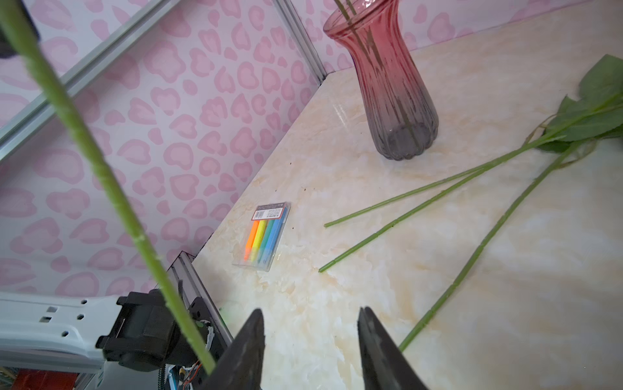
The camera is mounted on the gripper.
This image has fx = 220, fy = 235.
Does a rightward nudge carry the stem at (422, 322) toward the centre or away from the centre of the image? -> Away from the centre
If a marble started at the stem at (422, 322) and rolled straight toward the left edge of the photo, would it cross the photo's centre line? -> Yes
